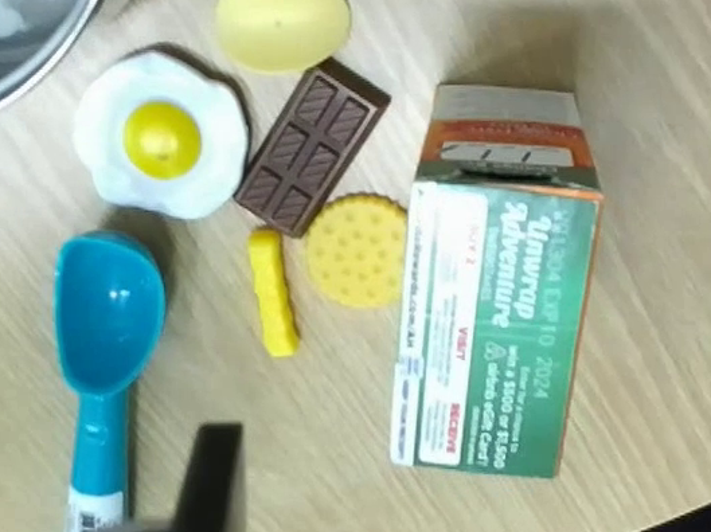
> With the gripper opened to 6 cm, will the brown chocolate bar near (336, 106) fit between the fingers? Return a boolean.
True
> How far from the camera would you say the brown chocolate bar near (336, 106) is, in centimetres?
36.5 cm.
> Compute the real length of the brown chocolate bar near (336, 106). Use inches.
2.6 in.
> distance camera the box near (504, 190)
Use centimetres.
25.8 cm.
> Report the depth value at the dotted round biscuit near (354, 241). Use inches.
15.4 in.
